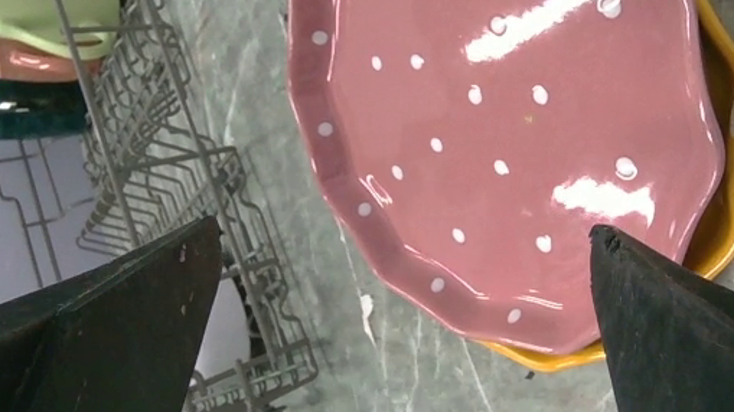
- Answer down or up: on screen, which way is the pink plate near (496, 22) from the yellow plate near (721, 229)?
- Up.
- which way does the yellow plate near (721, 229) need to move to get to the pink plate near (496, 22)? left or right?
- Left.
